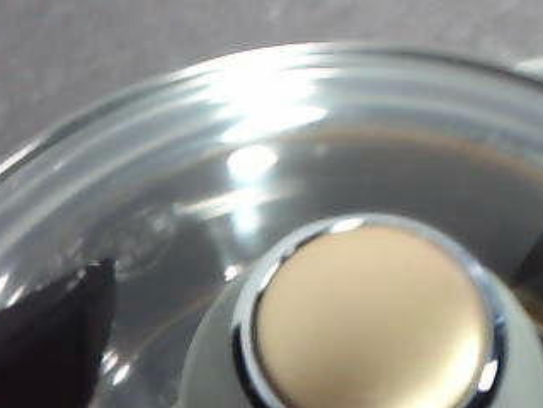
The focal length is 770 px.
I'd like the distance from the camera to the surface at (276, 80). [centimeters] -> Estimated at 24.1cm.
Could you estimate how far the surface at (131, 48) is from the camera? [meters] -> 0.448m or so.
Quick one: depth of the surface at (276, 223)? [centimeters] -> Depth: 24.1cm.
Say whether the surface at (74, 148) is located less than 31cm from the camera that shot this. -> Yep
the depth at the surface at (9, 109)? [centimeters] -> The surface at (9, 109) sits about 42.9cm away.
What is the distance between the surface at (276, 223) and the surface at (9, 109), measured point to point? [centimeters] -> About 24.1cm, straight-line.
